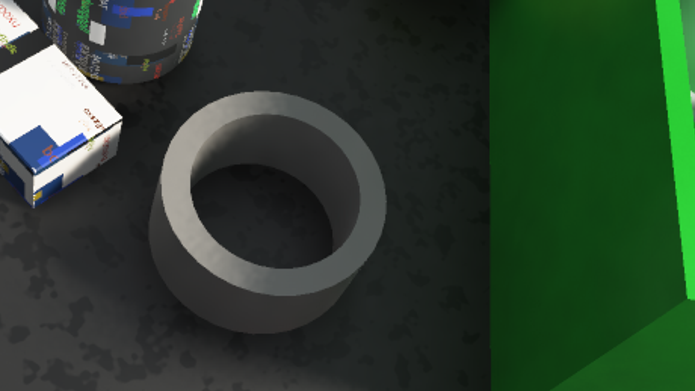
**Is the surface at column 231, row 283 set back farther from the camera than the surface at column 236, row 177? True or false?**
false

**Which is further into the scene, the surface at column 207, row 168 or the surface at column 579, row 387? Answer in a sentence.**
Between the surface at column 207, row 168 and the surface at column 579, row 387, the more distant from the lens is the surface at column 207, row 168.

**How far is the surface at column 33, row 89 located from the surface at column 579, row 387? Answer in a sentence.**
The estimated distance from the surface at column 579, row 387 to the surface at column 33, row 89 is 10.5 in.

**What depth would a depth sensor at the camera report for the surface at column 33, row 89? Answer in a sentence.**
From the lens, the surface at column 33, row 89 is about 18.1 in away.

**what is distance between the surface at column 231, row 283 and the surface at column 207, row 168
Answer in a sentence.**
The surface at column 231, row 283 and the surface at column 207, row 168 sit about 3.3 in from each other.

